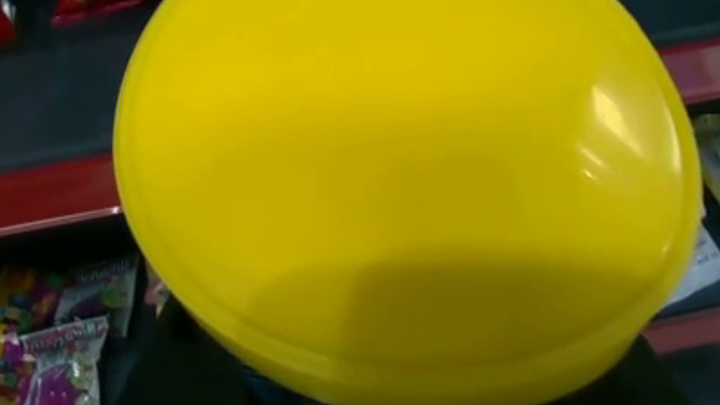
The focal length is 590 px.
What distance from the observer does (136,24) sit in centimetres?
46.9

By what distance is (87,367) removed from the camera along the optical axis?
2.247 ft

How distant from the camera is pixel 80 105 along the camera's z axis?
1.295ft

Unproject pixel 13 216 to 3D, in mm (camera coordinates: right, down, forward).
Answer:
(-221, 9, 361)

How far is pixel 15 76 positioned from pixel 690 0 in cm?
49.7

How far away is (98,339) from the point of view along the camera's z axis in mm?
705

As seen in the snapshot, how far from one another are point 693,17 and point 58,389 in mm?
729

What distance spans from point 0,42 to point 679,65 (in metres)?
0.514

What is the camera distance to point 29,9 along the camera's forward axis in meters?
0.496

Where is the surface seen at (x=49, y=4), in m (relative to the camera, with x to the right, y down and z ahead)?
(-0.275, -0.175, 0.500)

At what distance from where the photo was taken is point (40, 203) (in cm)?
36.1

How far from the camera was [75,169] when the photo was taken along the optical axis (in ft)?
1.170

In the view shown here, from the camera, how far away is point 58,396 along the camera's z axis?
672 millimetres

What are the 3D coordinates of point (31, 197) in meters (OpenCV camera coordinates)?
(-0.208, -0.003, 0.359)

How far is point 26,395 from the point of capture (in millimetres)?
682

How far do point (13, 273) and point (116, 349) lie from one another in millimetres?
219
